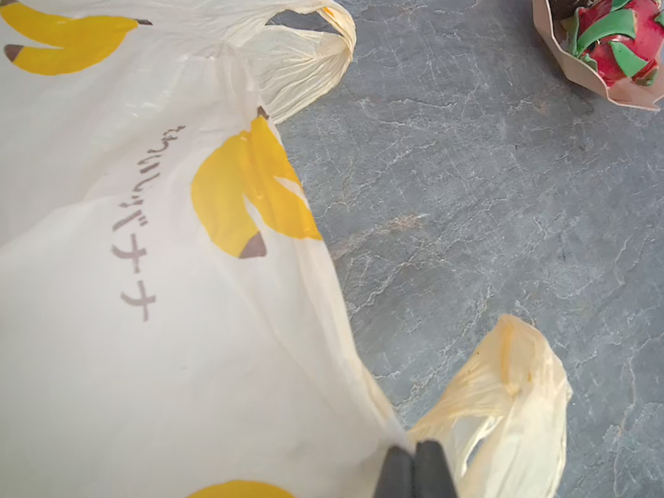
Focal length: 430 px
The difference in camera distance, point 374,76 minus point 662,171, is -0.140 m.
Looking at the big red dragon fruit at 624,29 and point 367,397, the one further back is the big red dragon fruit at 624,29.
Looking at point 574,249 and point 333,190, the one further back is point 574,249.
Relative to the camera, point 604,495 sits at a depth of 0.345 m.
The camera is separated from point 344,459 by 0.096 m.
